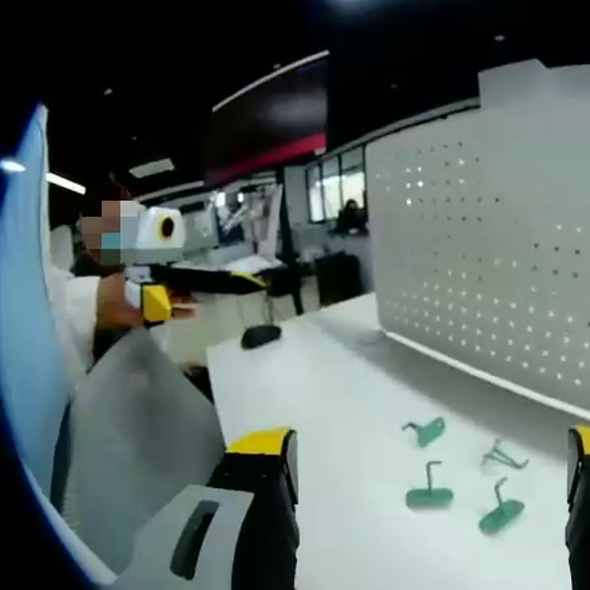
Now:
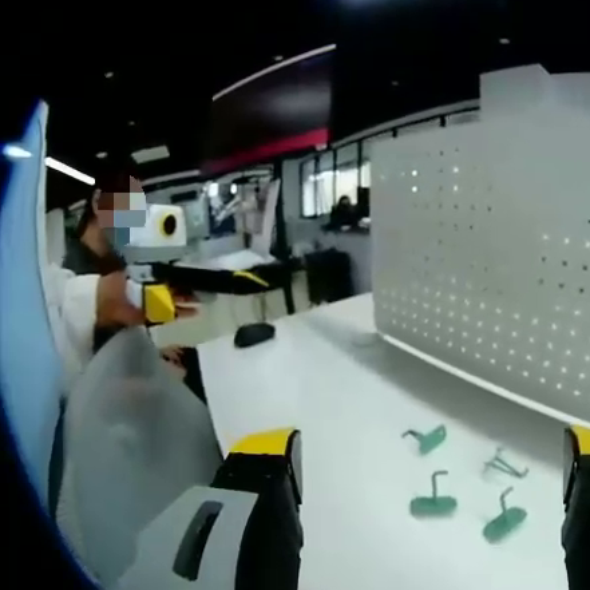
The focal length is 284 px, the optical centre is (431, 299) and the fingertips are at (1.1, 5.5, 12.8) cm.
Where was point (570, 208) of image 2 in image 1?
[568, 194]
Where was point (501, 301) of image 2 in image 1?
[499, 291]
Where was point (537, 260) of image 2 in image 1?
[538, 249]
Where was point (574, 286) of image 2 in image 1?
[575, 274]
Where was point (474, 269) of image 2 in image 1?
[471, 261]
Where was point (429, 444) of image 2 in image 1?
[427, 436]
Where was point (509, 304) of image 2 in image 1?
[507, 294]
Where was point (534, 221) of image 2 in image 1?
[536, 211]
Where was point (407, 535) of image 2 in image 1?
[403, 528]
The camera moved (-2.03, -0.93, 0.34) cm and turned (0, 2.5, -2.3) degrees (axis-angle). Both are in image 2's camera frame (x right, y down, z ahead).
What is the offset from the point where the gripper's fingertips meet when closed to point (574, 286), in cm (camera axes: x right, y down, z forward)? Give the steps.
In image 1: (575, 274)
Lens distortion: too large to triangulate
Estimated depth ≈ 28.8 cm
Right of the camera ≈ 15.9 cm
Down from the camera ≈ -1.4 cm
From the fingertips = (right, down, depth) - fingertips = (15.9, -1.4, 28.8) - (1.1, 5.5, 12.8) = (14.8, -6.9, 16.0) cm
Would closing now pinch that exact spot? no
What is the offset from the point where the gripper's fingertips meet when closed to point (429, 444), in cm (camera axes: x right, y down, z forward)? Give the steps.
In image 1: (427, 436)
Lens distortion: large, but it has little effect on this depth
Corrected for the turn = (427, 436) rotated by (0, -2.5, 2.3) degrees = (409, 436)
Disparity in x = 409 - 429 = -20 px
Pixels from centre = 409 - 431 = -22 px
Depth = (focal length * move right - pixels from centre * move ahead) / disparity = (284 * (-2.03) - (-22) * 0.34) / (-20) = (-576.52 - (-7.48)) / (-20) = -569.04 / (-20) = 28.5 cm
Right of the camera ≈ -0.3 cm
Down from the camera ≈ 16.0 cm
From the fingertips = (right, down, depth) - fingertips = (-0.3, 16.0, 28.5) - (1.1, 5.5, 12.8) = (-1.4, 10.5, 15.7) cm
Would closing now pinch that exact spot? no
